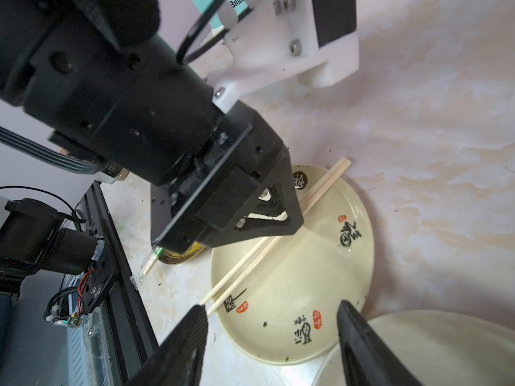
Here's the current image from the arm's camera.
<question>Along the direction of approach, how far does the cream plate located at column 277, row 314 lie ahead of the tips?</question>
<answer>2.1 inches</answer>
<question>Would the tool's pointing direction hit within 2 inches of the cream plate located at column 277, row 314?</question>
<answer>nope</answer>
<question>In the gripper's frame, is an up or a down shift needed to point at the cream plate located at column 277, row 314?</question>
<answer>down</answer>
